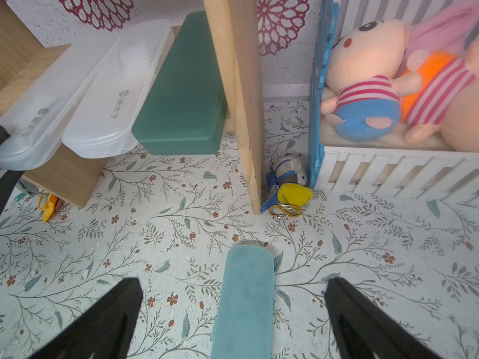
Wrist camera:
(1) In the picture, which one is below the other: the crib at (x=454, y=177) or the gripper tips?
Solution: the gripper tips
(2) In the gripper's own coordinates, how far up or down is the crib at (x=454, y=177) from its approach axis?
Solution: down 33 millimeters
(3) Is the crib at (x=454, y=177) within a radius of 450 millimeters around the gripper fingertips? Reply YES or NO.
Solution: YES
